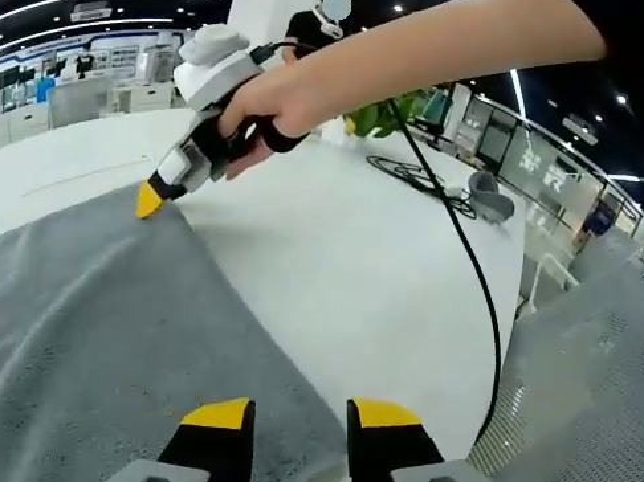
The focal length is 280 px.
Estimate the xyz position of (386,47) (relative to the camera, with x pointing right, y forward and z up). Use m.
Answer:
(0.041, 0.143, 0.123)

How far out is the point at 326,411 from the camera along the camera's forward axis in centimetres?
14.8

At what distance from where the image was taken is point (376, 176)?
1.986ft

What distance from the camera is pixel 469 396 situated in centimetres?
18.0

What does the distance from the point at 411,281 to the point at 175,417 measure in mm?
257

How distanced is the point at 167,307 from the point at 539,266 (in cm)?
121.5

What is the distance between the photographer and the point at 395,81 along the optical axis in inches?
6.14

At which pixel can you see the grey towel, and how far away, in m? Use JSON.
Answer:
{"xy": [96, 348], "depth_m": 0.131}

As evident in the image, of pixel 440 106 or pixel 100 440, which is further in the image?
pixel 440 106

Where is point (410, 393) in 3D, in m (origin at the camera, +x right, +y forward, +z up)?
(0.065, 0.173, -0.108)

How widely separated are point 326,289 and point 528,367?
0.739ft

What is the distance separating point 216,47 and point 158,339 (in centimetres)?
23.0

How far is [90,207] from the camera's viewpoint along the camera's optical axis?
0.257 metres

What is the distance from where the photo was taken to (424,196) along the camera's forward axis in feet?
1.937

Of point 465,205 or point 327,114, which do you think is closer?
point 327,114

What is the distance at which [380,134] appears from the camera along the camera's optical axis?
780mm

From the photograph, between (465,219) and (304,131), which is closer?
(304,131)

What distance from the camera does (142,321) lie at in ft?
0.536
